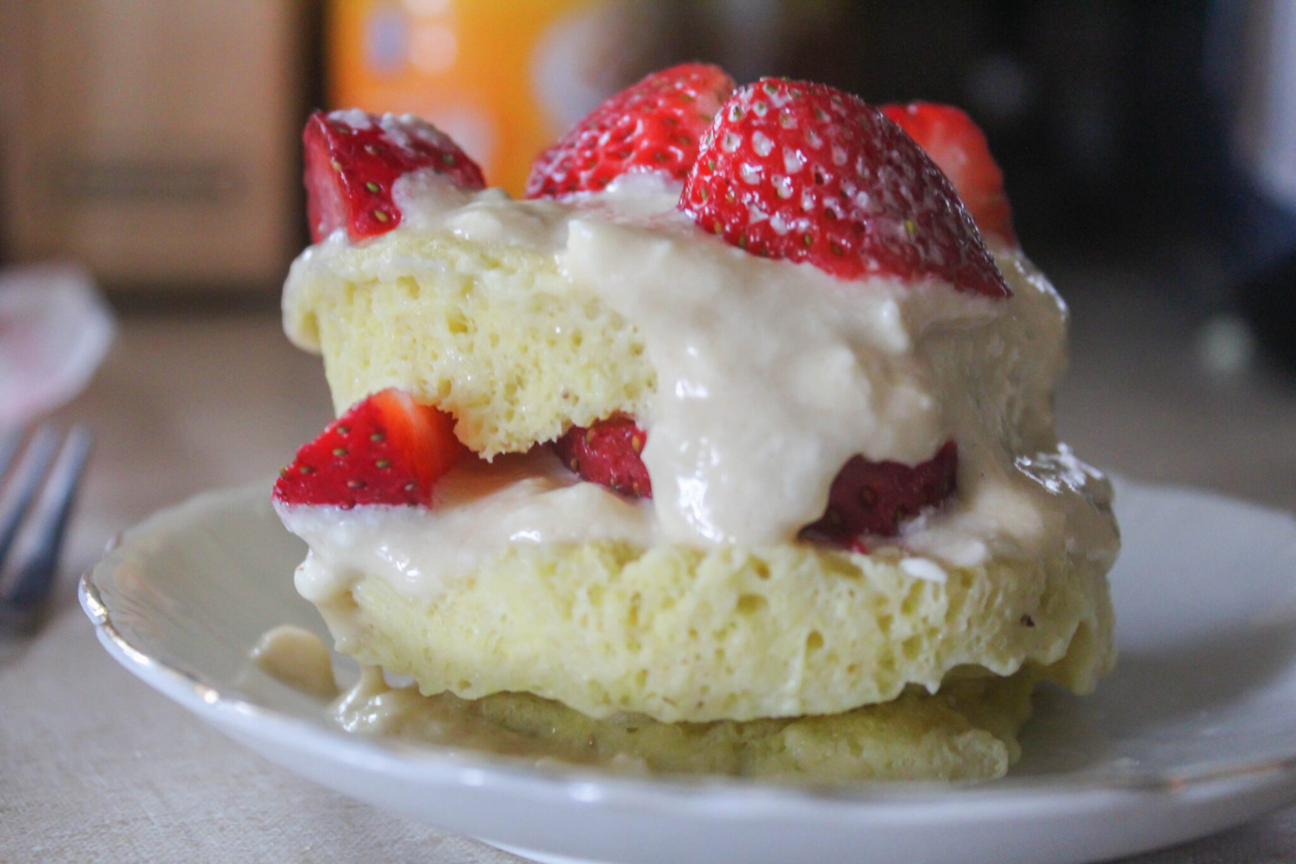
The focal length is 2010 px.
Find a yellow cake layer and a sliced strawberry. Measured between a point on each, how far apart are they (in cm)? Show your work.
Yellow cake layer: pixel (730, 626), depth: about 20.9 cm
Sliced strawberry: pixel (832, 189), depth: about 21.5 cm
Gap in the image plane: about 4.7 cm
Depth gap = 21.5 - 20.9 = 0.6 cm
Straight-line distance = sqrt(gap in the image plane^2 + depth gap^2) = sqrt(4.7^2 + 0.6^2) = 4.7 cm
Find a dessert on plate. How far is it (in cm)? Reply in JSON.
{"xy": [695, 439], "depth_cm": 20.9}
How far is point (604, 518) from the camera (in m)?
0.215
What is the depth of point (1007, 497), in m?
0.221
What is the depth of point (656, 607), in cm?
21.1
